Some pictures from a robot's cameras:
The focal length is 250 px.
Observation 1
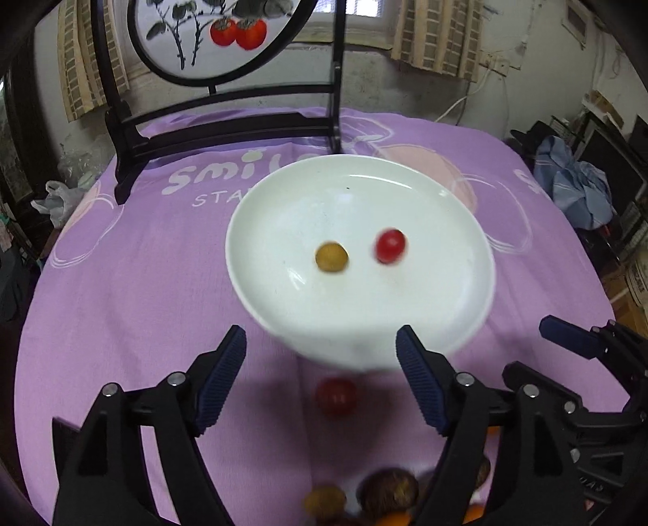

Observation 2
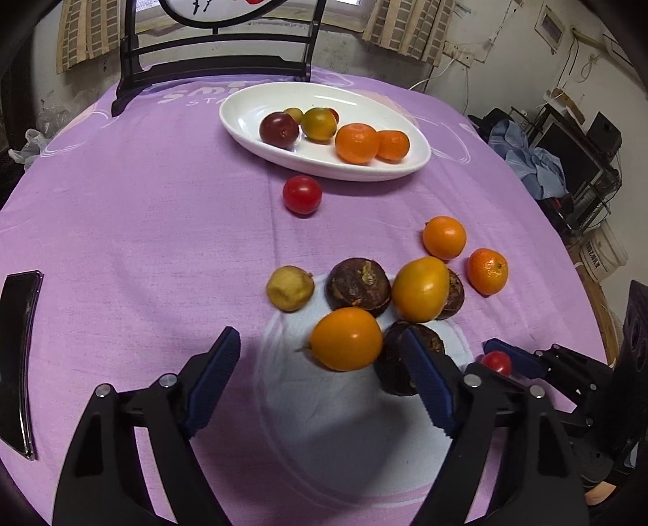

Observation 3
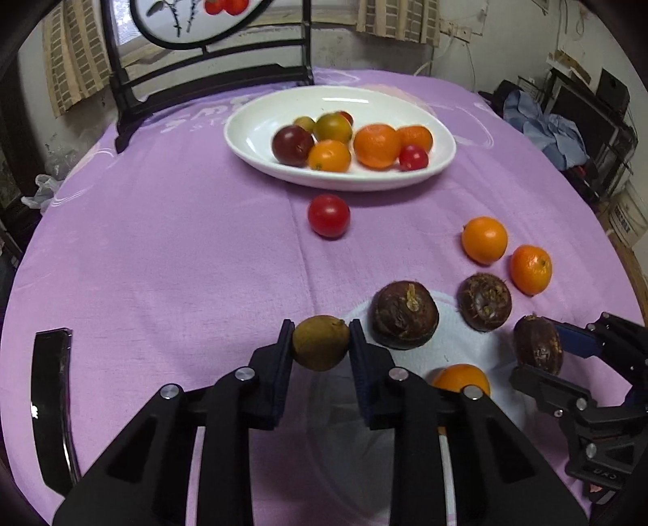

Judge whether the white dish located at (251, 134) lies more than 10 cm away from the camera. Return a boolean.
true
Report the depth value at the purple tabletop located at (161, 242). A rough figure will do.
around 18 cm
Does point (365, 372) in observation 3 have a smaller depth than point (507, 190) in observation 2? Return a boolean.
true
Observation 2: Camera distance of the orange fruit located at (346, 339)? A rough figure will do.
around 12 cm
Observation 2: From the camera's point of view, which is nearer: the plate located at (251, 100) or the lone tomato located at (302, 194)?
the lone tomato
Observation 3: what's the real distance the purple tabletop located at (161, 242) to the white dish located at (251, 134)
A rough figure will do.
around 16 cm
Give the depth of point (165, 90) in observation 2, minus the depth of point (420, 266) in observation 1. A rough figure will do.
8 cm
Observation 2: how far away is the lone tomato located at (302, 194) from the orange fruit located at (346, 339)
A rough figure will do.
around 11 cm
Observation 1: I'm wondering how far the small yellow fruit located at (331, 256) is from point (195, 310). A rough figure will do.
around 13 cm
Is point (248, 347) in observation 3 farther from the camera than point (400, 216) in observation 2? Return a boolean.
false
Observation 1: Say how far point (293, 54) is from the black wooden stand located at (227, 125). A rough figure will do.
around 64 cm
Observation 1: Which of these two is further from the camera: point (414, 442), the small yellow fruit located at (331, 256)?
the small yellow fruit located at (331, 256)
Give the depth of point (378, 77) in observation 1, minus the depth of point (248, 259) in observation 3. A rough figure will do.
56 cm
